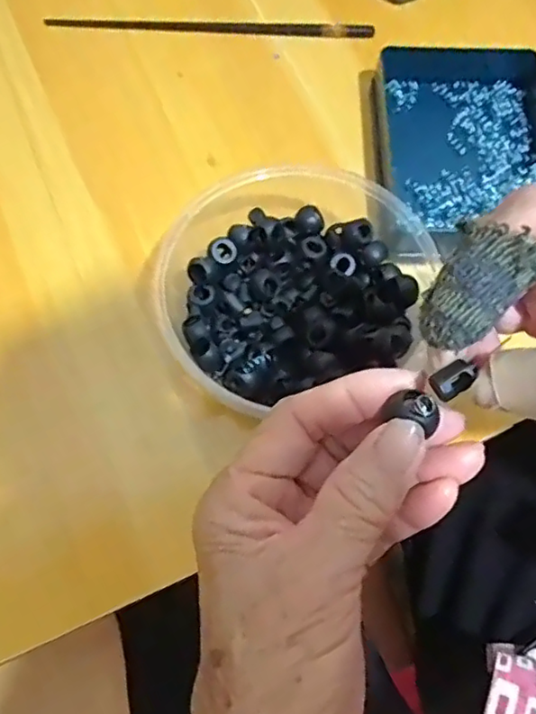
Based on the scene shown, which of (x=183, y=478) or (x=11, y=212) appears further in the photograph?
(x=11, y=212)

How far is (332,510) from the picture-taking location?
190mm

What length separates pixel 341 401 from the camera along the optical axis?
20.6 cm

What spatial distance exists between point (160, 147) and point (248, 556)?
30.4 cm

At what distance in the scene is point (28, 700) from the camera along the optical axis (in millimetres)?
728

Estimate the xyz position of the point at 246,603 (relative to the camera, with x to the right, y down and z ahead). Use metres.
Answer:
(-0.006, 0.073, 0.181)

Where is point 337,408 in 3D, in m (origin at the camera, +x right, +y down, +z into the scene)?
(0.024, 0.017, 0.207)

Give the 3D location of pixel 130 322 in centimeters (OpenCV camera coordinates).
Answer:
(-8.0, -2.0, 35.7)

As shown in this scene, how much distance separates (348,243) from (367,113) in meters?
0.133

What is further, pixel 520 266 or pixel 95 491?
pixel 95 491

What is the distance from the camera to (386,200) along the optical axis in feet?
1.076

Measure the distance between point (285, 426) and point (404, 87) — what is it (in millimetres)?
311

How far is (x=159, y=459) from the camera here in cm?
32.6

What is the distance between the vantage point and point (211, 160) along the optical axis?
0.405 m

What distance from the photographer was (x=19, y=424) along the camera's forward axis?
0.334 metres

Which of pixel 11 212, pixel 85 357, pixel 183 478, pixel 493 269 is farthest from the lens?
pixel 11 212

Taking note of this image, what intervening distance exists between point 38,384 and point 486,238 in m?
0.260

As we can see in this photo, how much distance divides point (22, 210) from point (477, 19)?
1.175ft

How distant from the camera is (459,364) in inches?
7.64

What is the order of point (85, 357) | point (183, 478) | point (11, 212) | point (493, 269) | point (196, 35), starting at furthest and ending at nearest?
point (196, 35)
point (11, 212)
point (85, 357)
point (183, 478)
point (493, 269)

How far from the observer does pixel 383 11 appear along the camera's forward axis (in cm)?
45.3

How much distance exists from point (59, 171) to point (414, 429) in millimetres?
311

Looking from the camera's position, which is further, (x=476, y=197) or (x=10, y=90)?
(x=10, y=90)
